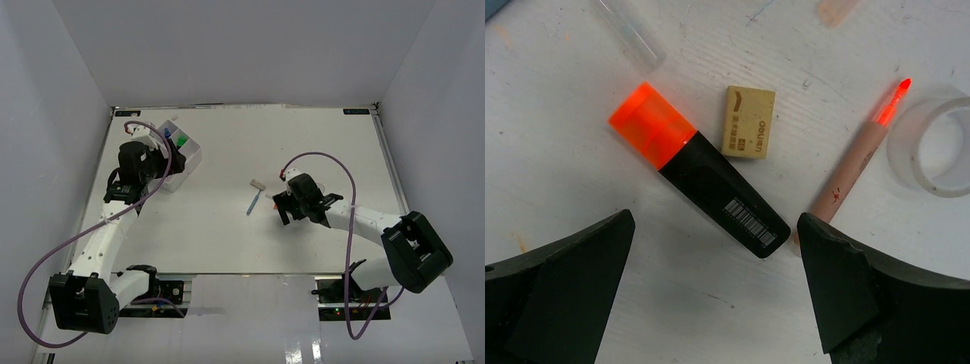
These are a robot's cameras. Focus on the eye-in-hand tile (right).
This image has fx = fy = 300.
How wide is the small beige rectangular eraser seen at (x=749, y=122) where the fingers would close on it?
approx. 2.2 centimetres
What's the real length of the small beige rectangular eraser seen at (x=749, y=122), longest dimension?
approx. 3.2 centimetres
Let me know the depth of the small beige rectangular eraser seen at (x=749, y=122).
approx. 13.8 centimetres
